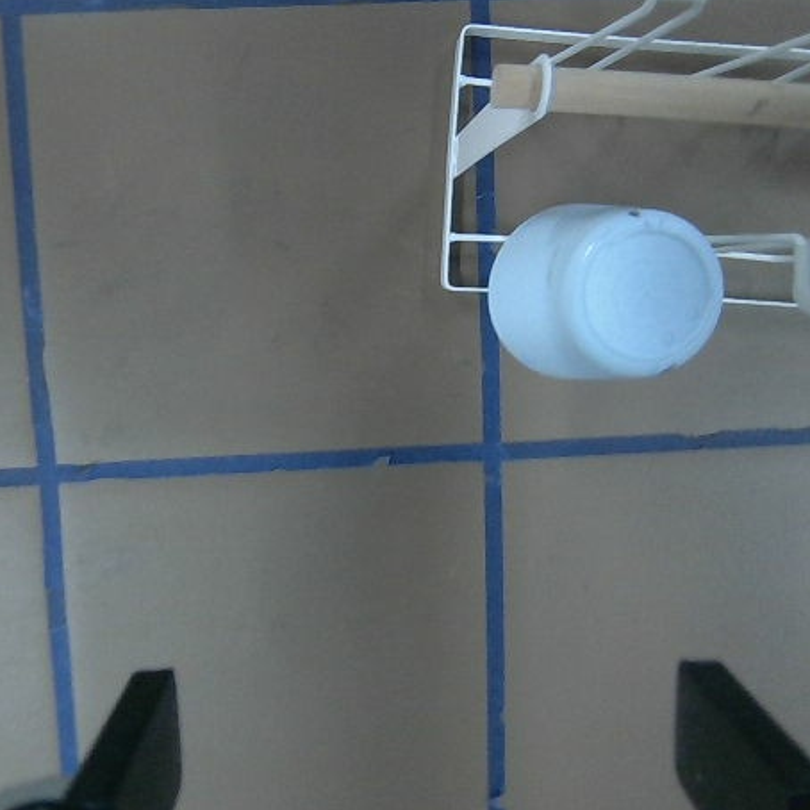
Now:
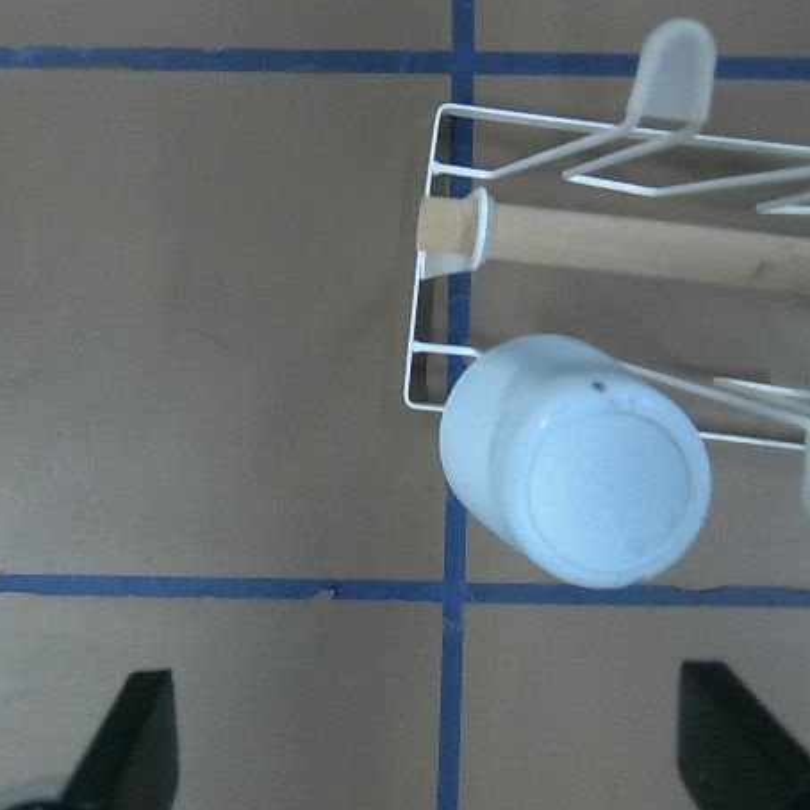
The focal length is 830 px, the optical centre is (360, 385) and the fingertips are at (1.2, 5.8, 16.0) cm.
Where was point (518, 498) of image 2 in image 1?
[576, 309]
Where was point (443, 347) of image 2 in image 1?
[475, 235]
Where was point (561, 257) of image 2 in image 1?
[607, 105]
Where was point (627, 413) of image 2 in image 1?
[658, 232]
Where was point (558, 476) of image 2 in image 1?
[606, 287]
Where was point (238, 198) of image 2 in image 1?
[289, 118]
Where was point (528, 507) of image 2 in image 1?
[585, 314]
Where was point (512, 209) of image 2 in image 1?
[568, 70]
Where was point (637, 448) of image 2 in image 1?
[667, 260]
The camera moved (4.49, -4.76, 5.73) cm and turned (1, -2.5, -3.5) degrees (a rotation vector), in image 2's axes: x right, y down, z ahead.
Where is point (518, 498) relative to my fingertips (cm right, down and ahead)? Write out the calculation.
Same point in image 1: (576, 309)
Lens distortion: small
Corrected for the turn = (576, 309) rotated by (-1, 2.5, 3.5) degrees = (619, 337)
Shift in y = 337 - 498 = -161 px
Pixels from centre = 337 - 385 = -48 px
Depth = (focal length · move down - pixels from centre · move ahead) / shift = (830 · (-4.76) - (-48) · 5.73) / (-161) = (-3950.8 - (-275.04)) / (-161) = -3675.76 / (-161) = 22.8 cm
Right of the camera = (x - centre x) · depth / focal length = (518 - 360) · 22.8 / 830 = 4.3 cm
Down from the camera = (y - centre y) · depth / focal length = (498 - 385) · 22.8 / 830 = 3.1 cm
Offset = (right, down, depth) - fingertips = (4.3, 3.1, 22.8) - (1.2, 5.8, 16.0) = (3.1, -2.7, 6.8) cm
Is that point where the fingertips would close? no
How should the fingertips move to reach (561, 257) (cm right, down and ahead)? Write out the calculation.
Same point in image 1: (607, 105)
Lens distortion: small
Corrected for the turn = (607, 105) rotated by (-1, 2.5, 3.5) degrees = (662, 134)
Shift in y = 134 - 257 = -123 px
Pixels from centre = 134 - 385 = -251 px
Depth = (focal length · move down - pixels from centre · move ahead) / shift = (830 · (-4.76) - (-251) · 5.73) / (-123) = (-3950.8 - (-1438.23)) / (-123) = -2512.57 / (-123) = 20.4 cm
Right of the camera = (x - centre x) · depth / focal length = (561 - 360) · 20.4 / 830 = 4.9 cm
Down from the camera = (y - centre y) · depth / focal length = (257 - 385) · 20.4 / 830 = -3.1 cm
Offset = (right, down, depth) - fingertips = (4.9, -3.1, 20.4) - (1.2, 5.8, 16.0) = (3.7, -8.9, 4.4) cm
Is that point where the fingertips would close? no
